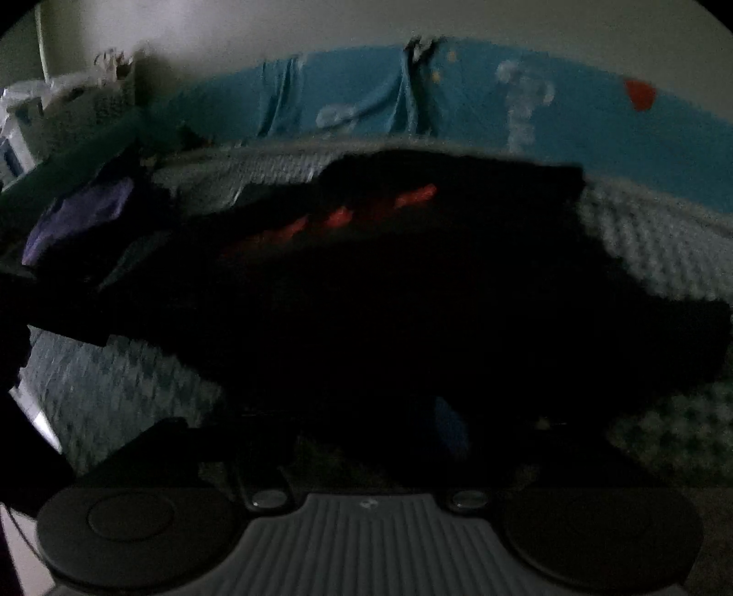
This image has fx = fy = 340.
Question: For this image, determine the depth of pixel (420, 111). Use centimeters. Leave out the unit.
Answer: 42.2

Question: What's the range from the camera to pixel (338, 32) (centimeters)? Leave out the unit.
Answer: 46.6

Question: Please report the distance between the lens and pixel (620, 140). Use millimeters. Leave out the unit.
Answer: 321

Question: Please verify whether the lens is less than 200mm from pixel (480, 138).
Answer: no

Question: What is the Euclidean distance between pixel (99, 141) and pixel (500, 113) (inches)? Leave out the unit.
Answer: 33.6

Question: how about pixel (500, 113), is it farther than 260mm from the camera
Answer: yes

